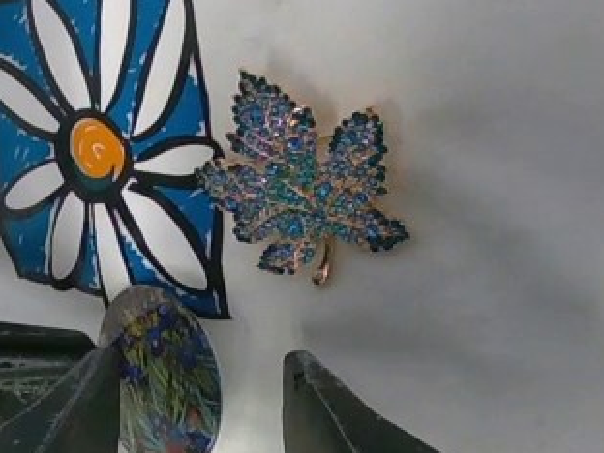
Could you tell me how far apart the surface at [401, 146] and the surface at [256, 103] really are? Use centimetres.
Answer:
Roughly 3.0 cm
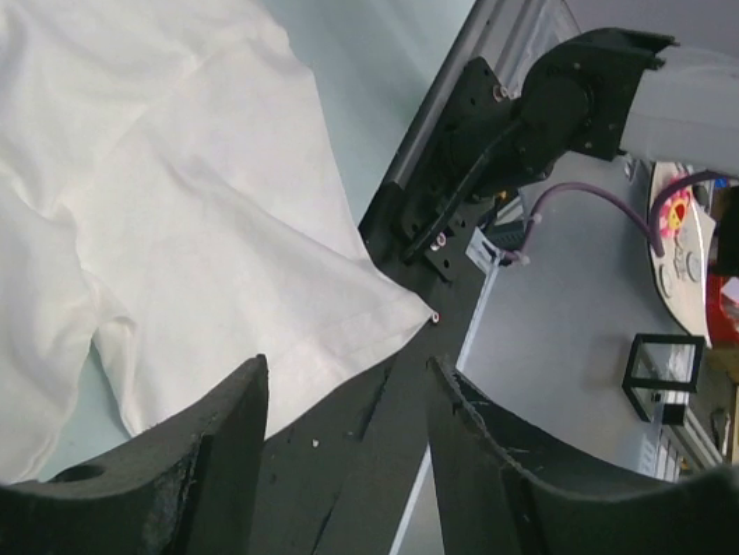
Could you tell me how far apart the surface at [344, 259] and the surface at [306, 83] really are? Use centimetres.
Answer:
Roughly 10.7 cm
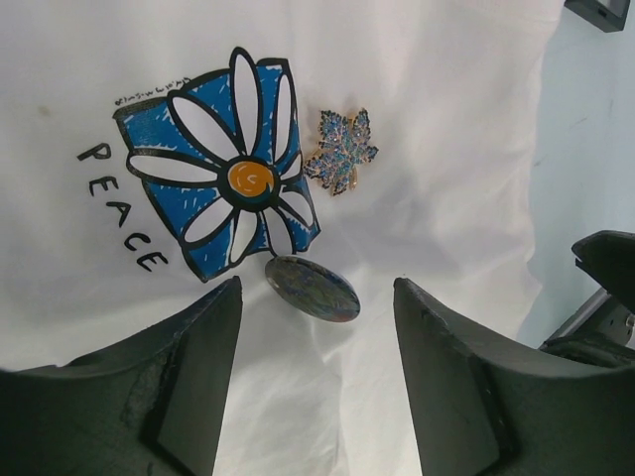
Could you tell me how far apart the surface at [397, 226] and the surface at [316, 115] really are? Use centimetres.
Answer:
Roughly 7.1 cm
